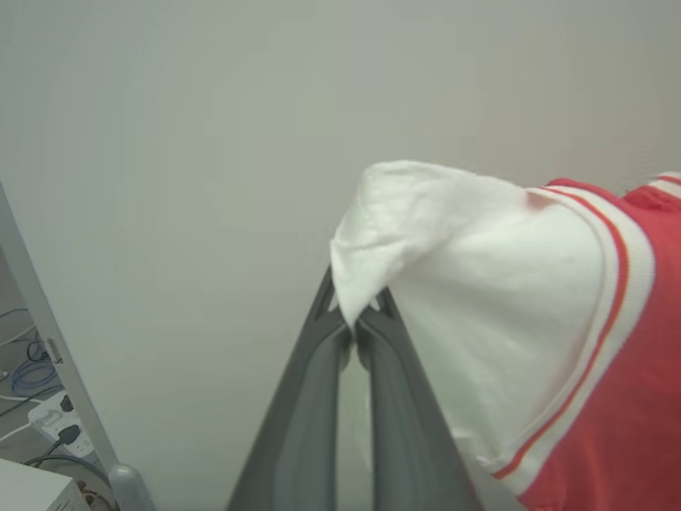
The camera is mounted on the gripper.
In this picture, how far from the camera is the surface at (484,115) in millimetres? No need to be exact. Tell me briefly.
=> Around 238 mm.
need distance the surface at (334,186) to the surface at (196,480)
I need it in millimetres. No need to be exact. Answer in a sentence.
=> I get 428 mm.
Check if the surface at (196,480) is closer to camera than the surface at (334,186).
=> No.
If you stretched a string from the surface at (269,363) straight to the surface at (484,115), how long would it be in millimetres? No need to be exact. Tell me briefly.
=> roughly 293 mm
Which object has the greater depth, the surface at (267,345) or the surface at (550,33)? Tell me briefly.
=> Farther: the surface at (267,345)
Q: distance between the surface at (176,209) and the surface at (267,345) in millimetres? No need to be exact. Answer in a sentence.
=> I'd say 154 mm.
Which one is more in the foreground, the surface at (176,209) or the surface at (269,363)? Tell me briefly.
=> The surface at (176,209), it seems.
